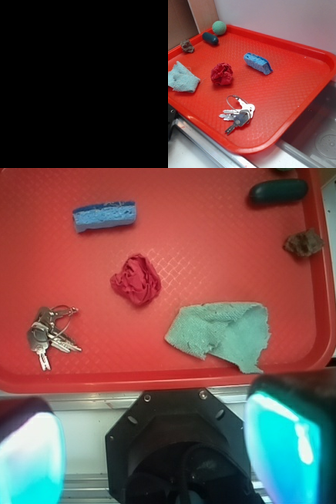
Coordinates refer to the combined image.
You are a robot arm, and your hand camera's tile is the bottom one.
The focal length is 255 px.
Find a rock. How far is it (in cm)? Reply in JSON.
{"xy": [304, 244], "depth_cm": 28.5}
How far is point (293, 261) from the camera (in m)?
0.30
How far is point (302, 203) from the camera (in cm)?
30.1
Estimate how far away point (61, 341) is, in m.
0.28
